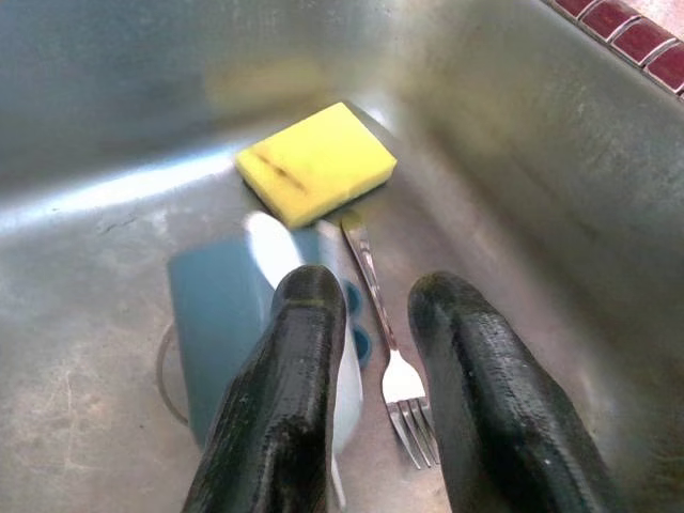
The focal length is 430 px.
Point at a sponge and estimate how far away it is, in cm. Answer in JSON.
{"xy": [324, 160], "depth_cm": 28.8}
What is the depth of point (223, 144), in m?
0.284
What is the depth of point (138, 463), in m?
0.209
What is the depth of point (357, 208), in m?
0.300
